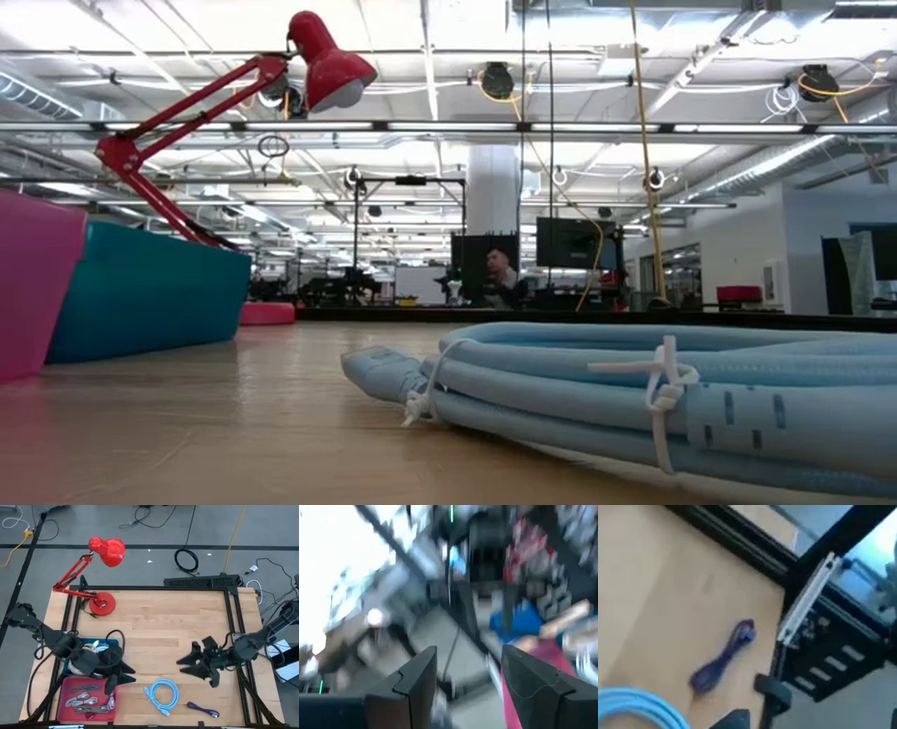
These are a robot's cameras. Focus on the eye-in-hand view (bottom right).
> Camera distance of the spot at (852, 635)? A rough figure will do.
Around 76 cm
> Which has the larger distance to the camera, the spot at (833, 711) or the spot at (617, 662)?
The spot at (833, 711)
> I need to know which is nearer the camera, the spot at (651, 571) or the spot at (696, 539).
The spot at (651, 571)
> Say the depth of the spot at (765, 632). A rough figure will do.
Around 64 cm
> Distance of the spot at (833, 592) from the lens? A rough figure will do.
Around 77 cm
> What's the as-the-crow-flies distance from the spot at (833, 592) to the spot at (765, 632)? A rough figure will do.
Around 19 cm
